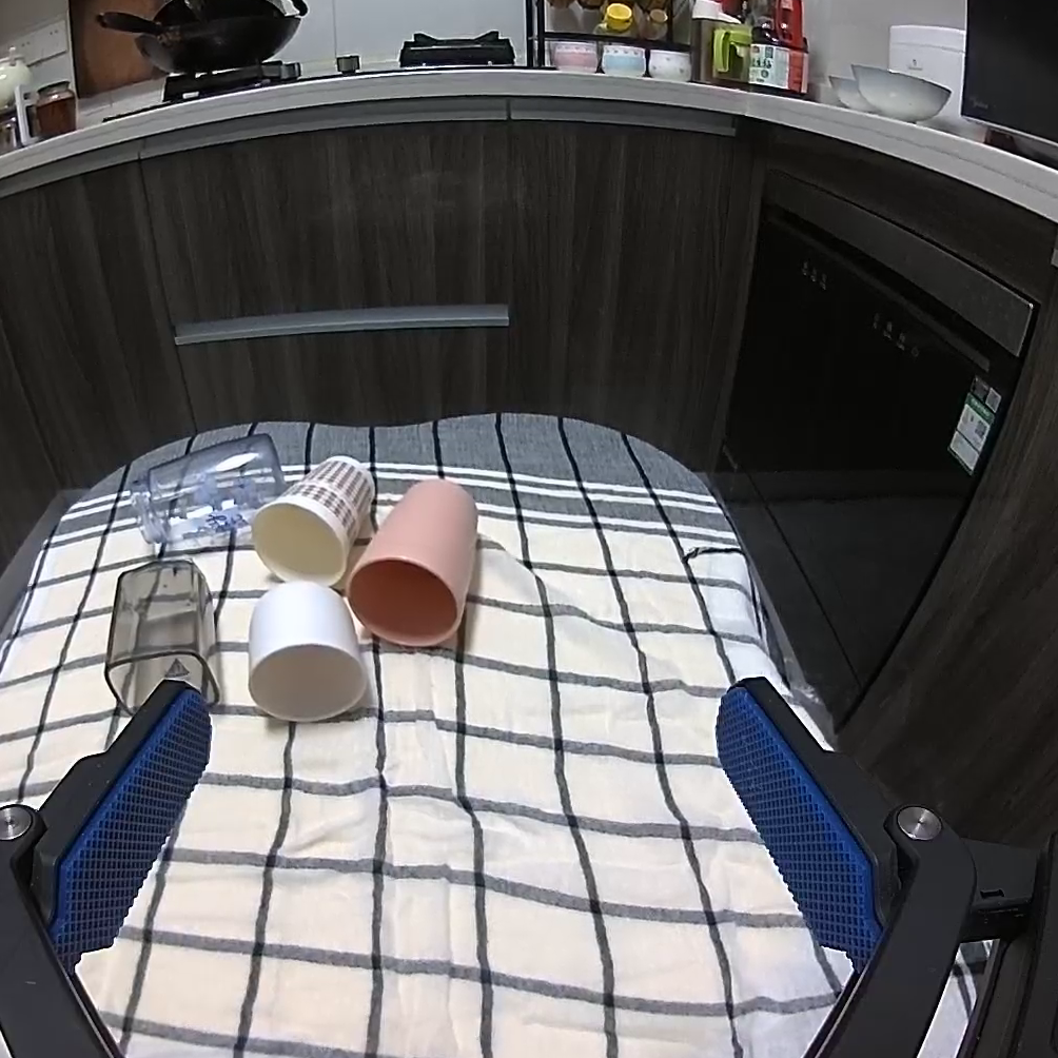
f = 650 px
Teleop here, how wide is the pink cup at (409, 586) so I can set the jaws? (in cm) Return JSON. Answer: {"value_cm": 6.6}
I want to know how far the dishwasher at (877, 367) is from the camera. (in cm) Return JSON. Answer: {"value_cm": 62.4}
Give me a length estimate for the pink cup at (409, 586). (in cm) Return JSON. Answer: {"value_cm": 11.7}
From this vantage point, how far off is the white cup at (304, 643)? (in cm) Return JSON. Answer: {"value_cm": 33.5}
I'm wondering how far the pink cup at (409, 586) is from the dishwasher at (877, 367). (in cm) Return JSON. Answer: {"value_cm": 58.8}
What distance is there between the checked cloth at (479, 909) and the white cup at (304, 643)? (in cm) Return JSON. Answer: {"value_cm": 16.7}
